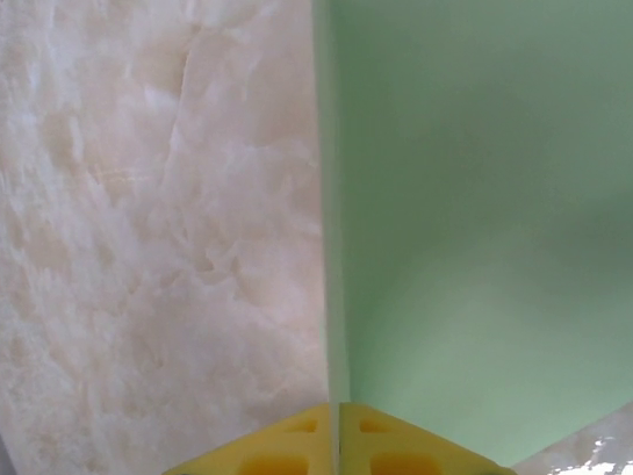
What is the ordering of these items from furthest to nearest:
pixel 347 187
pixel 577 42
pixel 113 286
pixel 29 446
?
pixel 29 446 → pixel 113 286 → pixel 347 187 → pixel 577 42

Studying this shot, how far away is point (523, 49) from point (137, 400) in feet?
0.931

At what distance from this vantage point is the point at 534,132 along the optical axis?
10.9cm

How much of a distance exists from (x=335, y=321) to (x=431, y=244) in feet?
0.171

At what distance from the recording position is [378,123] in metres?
0.136

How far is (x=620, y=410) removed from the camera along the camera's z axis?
109 mm

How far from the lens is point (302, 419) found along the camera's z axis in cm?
8.1

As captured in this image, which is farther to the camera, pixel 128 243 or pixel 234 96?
pixel 128 243

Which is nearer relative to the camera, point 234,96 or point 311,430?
point 311,430

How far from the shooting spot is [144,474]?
30.7 cm

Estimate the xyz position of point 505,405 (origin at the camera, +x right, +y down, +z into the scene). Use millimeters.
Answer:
(55, 49, 127)

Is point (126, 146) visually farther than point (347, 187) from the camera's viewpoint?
Yes

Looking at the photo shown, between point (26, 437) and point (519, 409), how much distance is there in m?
0.536

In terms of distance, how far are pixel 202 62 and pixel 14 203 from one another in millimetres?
252

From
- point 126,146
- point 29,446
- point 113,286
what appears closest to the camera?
point 126,146

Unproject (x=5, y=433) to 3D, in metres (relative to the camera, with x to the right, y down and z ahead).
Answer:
(-0.366, 0.231, 0.542)

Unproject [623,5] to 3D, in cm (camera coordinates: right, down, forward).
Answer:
(6.4, -4.9, 9.3)

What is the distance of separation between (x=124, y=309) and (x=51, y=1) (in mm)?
171

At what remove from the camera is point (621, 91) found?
0.096 metres

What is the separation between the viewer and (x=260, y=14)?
161mm

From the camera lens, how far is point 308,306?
174 mm

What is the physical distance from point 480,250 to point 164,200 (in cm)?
15.5

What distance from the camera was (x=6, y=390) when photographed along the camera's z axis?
49.4 cm
